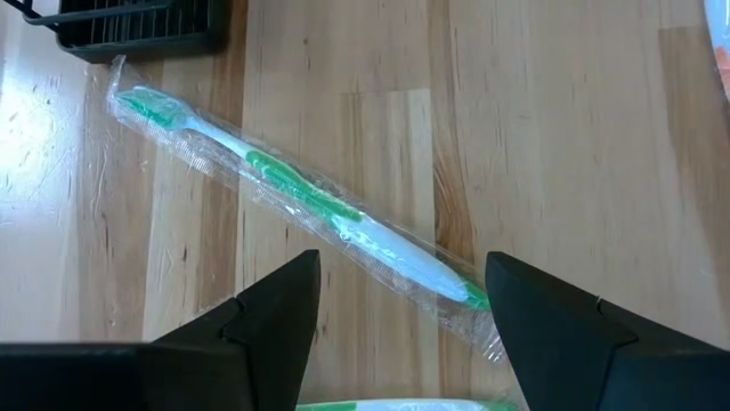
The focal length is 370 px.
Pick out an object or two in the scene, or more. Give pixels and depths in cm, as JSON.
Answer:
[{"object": "wrapped green toothbrush", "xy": [299, 195], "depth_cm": 16.0}]

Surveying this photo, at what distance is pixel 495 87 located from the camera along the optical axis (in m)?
0.163

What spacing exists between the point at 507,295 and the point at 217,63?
0.171m

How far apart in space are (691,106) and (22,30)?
332mm

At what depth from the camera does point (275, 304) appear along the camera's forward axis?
72 millimetres

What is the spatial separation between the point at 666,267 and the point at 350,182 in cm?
13.0

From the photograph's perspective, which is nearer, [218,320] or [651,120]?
[218,320]

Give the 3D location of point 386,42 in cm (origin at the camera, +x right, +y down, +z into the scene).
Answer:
(0.9, -7.8, 17.3)

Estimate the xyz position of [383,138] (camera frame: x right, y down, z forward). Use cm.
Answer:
(0.7, -3.1, 16.5)

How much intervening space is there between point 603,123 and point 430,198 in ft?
0.259

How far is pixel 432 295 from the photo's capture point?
0.495ft

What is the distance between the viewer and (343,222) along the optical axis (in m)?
0.154

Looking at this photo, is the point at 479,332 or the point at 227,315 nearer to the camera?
the point at 227,315

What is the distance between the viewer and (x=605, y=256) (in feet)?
0.477

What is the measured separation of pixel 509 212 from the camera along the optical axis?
0.153m

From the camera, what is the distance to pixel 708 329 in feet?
0.448

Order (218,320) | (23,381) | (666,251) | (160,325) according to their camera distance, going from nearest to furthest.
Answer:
(23,381) < (218,320) < (666,251) < (160,325)

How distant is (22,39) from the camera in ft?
0.658
